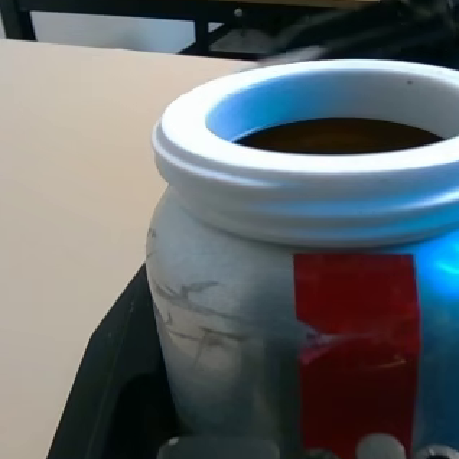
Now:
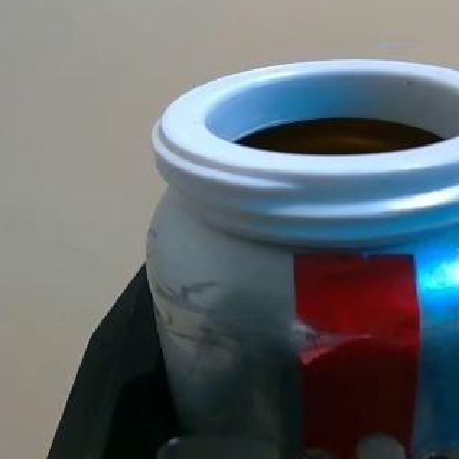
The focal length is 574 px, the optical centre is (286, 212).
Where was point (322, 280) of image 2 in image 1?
moved
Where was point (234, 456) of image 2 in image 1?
on the gripper
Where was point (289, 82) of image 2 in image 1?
moved
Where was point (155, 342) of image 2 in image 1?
on the gripper
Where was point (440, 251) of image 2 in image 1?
moved
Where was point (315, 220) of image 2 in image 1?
moved
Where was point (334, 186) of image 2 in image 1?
moved
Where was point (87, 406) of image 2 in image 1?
on the gripper
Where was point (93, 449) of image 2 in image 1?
on the gripper
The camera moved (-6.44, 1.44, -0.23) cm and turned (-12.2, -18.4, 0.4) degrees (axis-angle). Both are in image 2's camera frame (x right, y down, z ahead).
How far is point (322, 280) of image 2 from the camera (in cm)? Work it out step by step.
In image 1: it moved, so can't triangulate
Estimated depth: about 6.9 cm
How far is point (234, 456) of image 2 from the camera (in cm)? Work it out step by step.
In image 1: it moves with the camera, so can't triangulate
Estimated depth: about 6.3 cm
